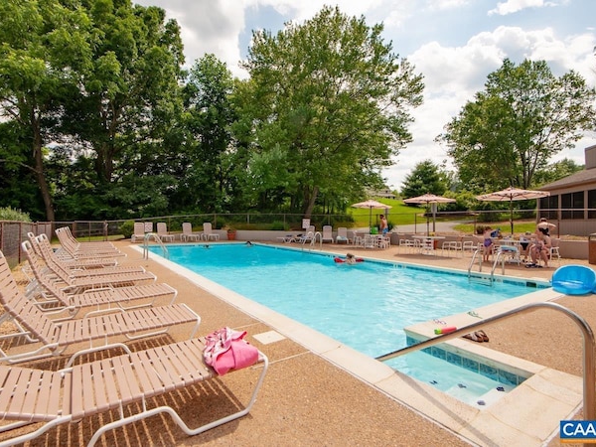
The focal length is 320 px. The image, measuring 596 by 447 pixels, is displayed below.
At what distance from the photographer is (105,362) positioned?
2509mm

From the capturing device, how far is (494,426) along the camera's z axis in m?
2.33

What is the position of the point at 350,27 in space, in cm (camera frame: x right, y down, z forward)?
(328, -1233, 2026)

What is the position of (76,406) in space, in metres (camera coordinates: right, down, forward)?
(-1.34, 1.11, 1.95)

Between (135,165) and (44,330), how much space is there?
26.4m

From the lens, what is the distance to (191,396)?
271 centimetres

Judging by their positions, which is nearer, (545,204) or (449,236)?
(449,236)

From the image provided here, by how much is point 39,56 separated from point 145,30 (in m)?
8.05

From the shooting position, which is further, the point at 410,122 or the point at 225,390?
the point at 410,122

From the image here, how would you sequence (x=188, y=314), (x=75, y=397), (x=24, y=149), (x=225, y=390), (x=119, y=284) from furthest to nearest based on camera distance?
(x=24, y=149), (x=119, y=284), (x=188, y=314), (x=225, y=390), (x=75, y=397)

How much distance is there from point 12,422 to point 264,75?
2217 centimetres

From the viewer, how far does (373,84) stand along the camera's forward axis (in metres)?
21.3

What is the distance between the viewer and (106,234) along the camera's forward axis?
742 inches

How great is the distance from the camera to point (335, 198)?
26.8 metres

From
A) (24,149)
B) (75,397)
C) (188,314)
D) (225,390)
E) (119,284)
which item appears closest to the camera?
(75,397)

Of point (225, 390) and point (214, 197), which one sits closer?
point (225, 390)

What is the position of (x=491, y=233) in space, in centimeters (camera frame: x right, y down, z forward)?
(709, 38, 1183)

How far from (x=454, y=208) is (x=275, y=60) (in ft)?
79.5

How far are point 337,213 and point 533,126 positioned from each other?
65.6 feet

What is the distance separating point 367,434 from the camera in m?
2.21

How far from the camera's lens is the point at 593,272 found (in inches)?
223

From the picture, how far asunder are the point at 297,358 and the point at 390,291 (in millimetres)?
5845

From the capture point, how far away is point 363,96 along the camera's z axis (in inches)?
849
